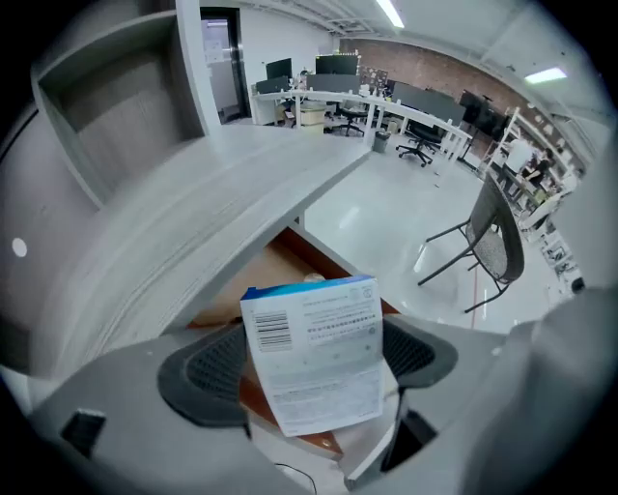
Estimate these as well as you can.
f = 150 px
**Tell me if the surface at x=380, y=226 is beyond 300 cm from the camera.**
no

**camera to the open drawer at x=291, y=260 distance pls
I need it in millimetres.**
Roughly 230 mm.

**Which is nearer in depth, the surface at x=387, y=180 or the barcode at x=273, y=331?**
Pretty sure it's the barcode at x=273, y=331.

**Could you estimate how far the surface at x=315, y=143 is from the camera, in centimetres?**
It's about 15.2 cm away.

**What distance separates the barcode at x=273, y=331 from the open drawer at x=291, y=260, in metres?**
About 0.162 m.

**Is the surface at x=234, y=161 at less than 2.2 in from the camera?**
no

